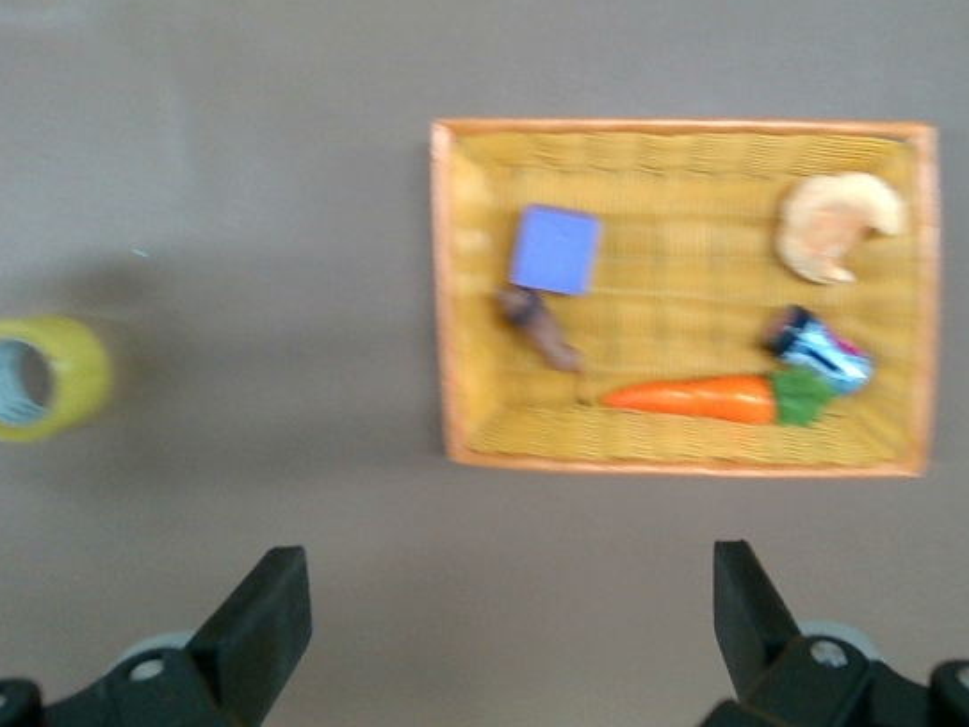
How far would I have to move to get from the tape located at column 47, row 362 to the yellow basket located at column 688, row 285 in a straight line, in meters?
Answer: 0.560
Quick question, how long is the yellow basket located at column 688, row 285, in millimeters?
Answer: 379
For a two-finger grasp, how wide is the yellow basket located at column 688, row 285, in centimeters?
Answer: 26.9
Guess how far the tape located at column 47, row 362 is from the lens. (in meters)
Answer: 0.598
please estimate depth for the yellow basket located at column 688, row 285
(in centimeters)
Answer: 57.4
